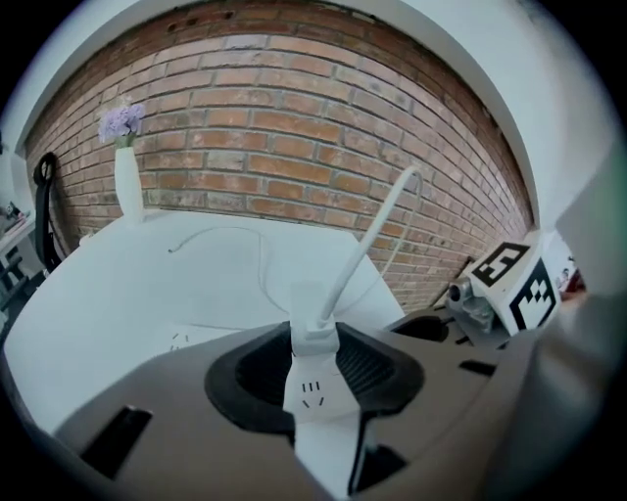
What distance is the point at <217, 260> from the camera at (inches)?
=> 10.1
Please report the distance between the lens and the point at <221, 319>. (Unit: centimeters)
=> 16.9
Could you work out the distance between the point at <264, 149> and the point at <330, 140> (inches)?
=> 7.1
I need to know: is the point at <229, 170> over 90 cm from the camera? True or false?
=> False
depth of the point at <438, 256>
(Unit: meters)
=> 0.663
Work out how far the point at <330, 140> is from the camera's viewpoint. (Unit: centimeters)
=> 34.6
